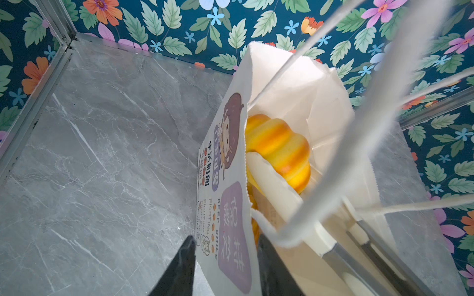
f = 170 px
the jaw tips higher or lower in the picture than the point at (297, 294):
Higher
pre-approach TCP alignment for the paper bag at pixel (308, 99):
Right: 10 centimeters, up: 5 centimeters
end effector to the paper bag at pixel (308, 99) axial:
14 centimeters
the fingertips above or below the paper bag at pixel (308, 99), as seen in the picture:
Below
